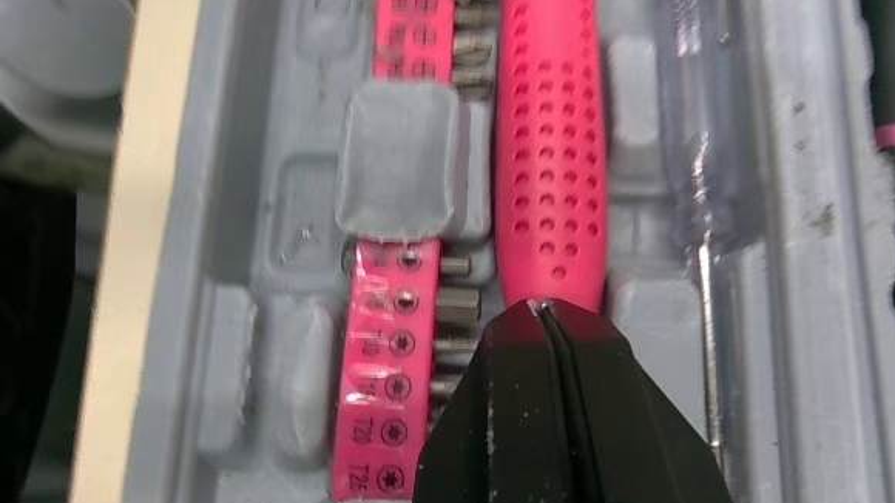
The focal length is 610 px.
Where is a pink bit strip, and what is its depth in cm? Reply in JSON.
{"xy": [392, 343], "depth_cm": 10.6}
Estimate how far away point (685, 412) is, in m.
0.103
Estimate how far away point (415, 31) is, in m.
0.120
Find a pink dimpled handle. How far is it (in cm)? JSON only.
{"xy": [553, 127], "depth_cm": 11.2}
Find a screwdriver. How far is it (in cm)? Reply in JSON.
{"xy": [690, 114], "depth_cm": 11.9}
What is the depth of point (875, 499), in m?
0.097
